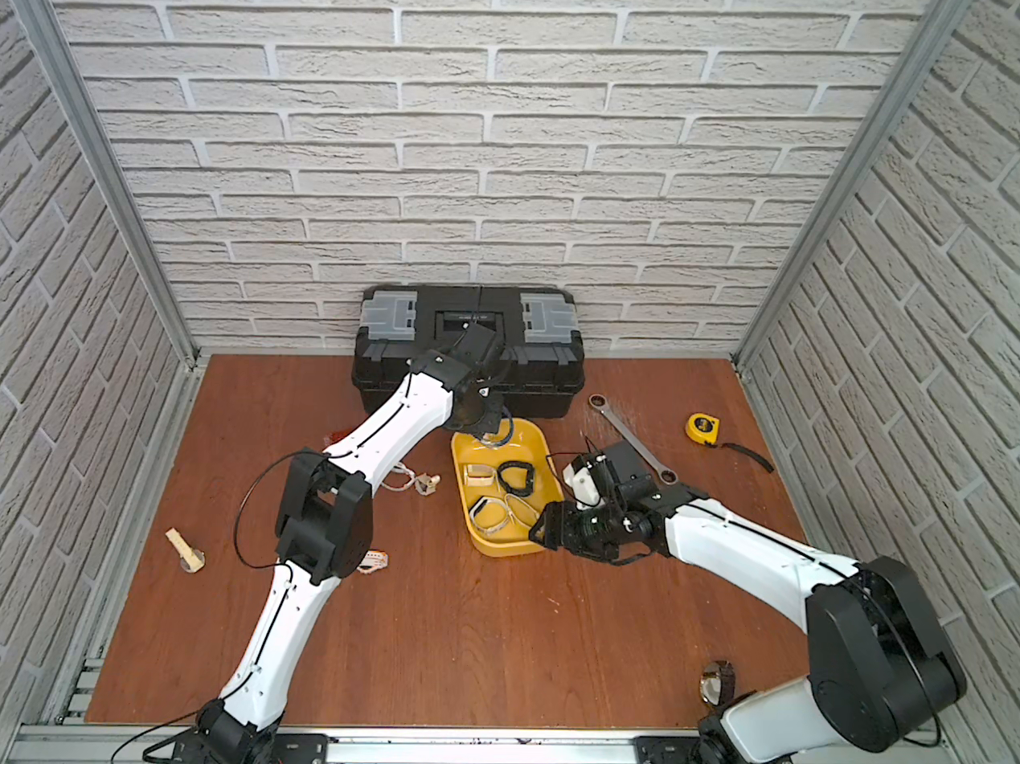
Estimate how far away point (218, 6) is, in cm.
77.6
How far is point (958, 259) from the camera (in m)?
0.752
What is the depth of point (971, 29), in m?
0.745
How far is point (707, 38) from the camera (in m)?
0.808
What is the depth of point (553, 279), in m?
1.135
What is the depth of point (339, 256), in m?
1.092
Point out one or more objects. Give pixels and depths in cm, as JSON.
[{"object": "dark watch near base", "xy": [718, 682], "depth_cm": 77.7}]
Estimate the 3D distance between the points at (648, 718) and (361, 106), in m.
0.975
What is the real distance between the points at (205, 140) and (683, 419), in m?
0.970
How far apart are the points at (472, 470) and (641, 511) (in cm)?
40.6
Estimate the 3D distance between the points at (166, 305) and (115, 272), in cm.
14.9
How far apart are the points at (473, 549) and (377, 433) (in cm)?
37.8
